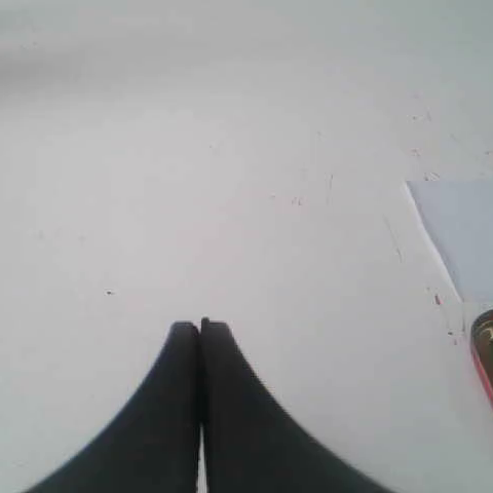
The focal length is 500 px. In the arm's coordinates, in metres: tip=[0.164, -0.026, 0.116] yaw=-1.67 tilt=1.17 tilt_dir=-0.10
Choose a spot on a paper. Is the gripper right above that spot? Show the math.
Paper: at (477, 234)
Going straight down, the gripper lands: below the picture
Error right in the picture ≈ 0.176 m
Error up in the picture ≈ 0.161 m
Picture right, in the arm's axes = (cos(yaw), sin(yaw)) = (cos(-1.67), sin(-1.67)) = (-0.099, -0.995)
Picture up, in the arm's axes = (-sin(yaw), cos(yaw)) = (0.995, -0.099)
Move = error right × picture right + error up × picture up = 0.176 × (-0.099, -0.995) + 0.161 × (0.995, -0.099) = (0.143, -0.191) m
Goal = tip + move = (0.164, -0.026) + (0.143, -0.191) = (0.307, -0.217) m
Length of the move = √(0.143² + (-0.191)²) = 0.239 m
Lined up (within 0.02 m)? 0.239 ≥ 0.02, so no
